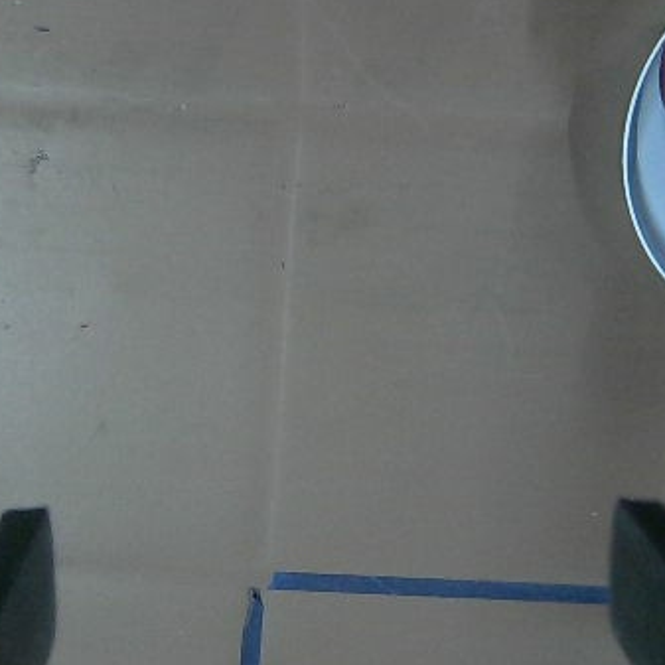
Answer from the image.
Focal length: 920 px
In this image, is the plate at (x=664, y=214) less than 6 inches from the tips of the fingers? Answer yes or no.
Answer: no
